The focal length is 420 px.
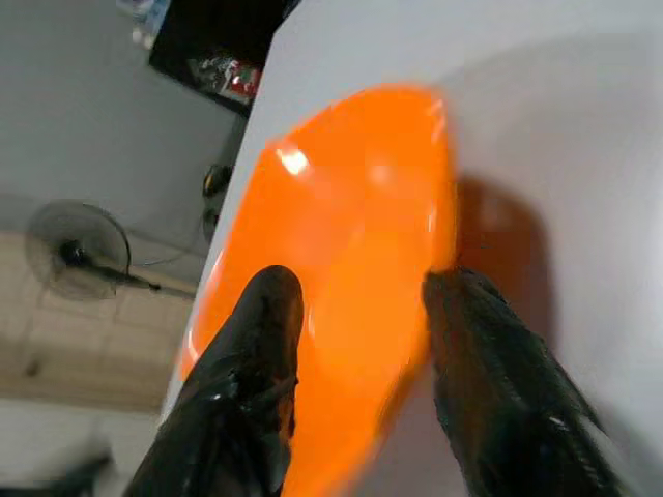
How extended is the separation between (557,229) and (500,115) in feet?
0.206

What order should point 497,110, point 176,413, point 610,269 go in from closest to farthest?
1. point 176,413
2. point 610,269
3. point 497,110

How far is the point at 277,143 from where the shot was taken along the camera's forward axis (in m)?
0.265

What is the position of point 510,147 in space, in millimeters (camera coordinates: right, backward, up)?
(73, -171, 40)

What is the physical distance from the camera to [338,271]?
0.822 feet

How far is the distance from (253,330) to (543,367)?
0.155 ft

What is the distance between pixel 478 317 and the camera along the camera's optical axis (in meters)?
0.075

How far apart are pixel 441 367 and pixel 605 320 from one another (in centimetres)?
7.1

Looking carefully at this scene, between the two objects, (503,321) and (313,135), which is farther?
(313,135)

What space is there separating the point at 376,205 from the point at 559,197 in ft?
0.343

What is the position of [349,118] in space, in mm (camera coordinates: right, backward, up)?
(10, -227, 69)

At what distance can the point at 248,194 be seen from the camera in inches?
10.61

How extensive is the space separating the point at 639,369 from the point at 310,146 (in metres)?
0.195

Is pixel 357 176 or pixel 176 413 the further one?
pixel 357 176

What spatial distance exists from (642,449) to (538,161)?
0.098 meters

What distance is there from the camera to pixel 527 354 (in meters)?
0.066

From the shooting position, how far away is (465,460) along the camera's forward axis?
6.9 centimetres

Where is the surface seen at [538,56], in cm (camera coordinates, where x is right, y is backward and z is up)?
(8.6, -17.5, 7.9)

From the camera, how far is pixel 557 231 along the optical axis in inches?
5.67

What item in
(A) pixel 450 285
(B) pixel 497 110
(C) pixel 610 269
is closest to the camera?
(A) pixel 450 285

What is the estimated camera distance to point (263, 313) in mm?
79

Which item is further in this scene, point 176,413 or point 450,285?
point 450,285

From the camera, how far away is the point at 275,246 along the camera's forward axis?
0.272m
